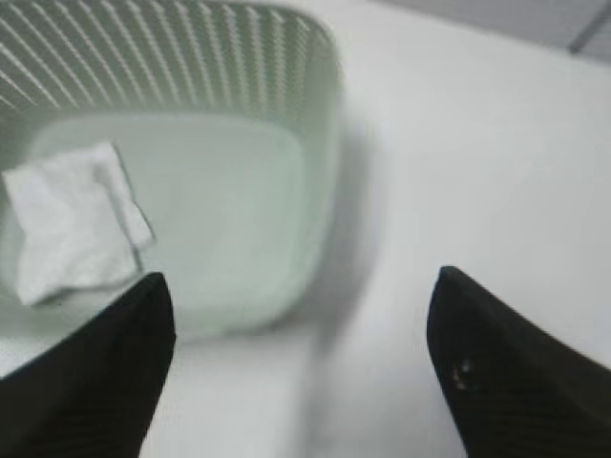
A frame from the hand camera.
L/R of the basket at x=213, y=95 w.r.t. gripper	left
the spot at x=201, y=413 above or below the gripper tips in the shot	below
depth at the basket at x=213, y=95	26.2 centimeters
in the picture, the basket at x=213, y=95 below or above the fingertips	above
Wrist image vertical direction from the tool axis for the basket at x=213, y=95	up
